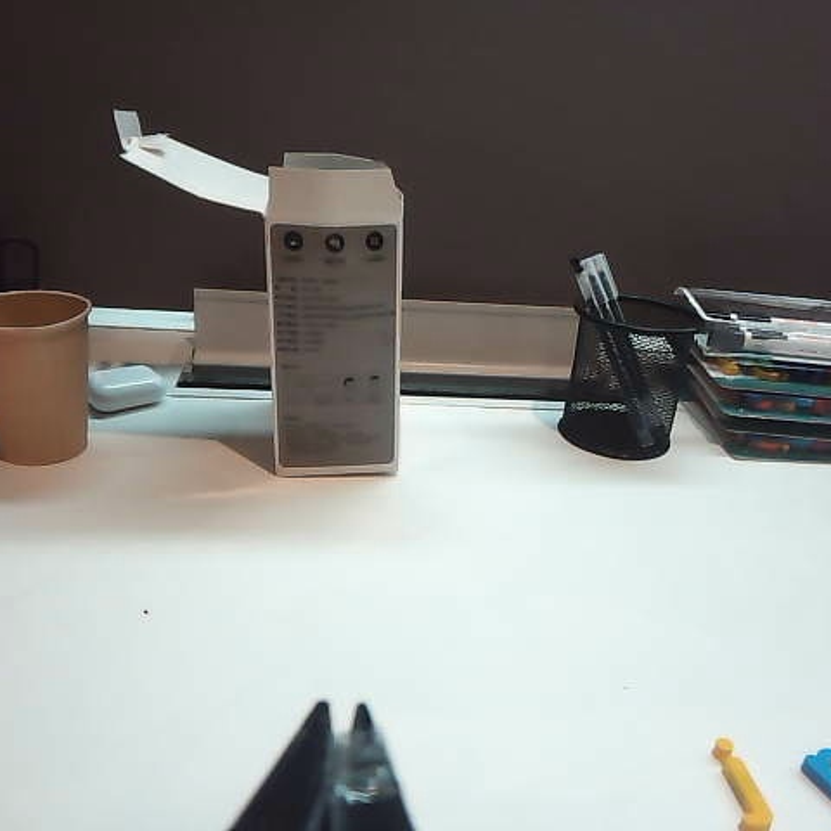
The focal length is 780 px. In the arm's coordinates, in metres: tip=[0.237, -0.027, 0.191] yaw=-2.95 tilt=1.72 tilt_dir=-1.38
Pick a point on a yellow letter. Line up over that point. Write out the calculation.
Yellow letter: pixel (743, 783)
Going straight down, the gripper lands: below the picture
Offset right in the picture ~ 0.140 m
Offset up in the picture ~ 0.160 m
Picture right, in the arm's axes = (cos(yaw), sin(yaw)) = (cos(-2.95), sin(-2.95)) = (-0.982, -0.190)
Picture up, in the arm's axes = (-sin(yaw), cos(yaw)) = (0.190, -0.982)
Move = offset right * picture right + offset up * picture up = 0.140 * (-0.982, -0.190) + 0.160 * (0.190, -0.982) = (-0.107, -0.184) m
Goal = tip + move = (0.237, -0.027) + (-0.107, -0.184) = (0.130, -0.211) m
Distance to move = sqrt((-0.107)**2 + (-0.184)**2) = 0.213 m
Lined up before the move (within 0.02 m)? 0.213 >= 0.02, so no
